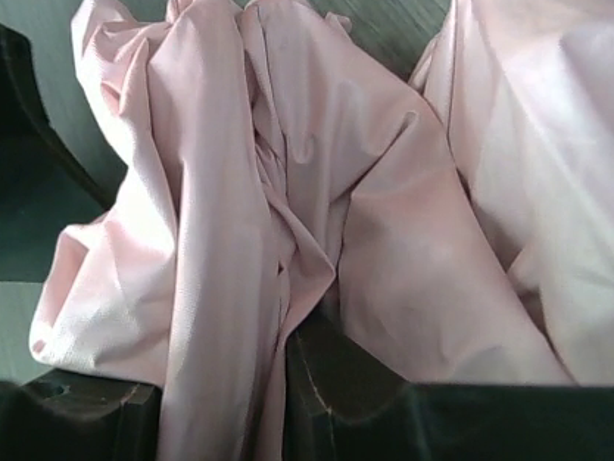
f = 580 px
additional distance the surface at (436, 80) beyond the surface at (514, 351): 0.03 metres
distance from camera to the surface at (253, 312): 0.09 metres
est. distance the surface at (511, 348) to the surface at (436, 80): 0.06 metres
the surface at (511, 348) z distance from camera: 0.10 metres
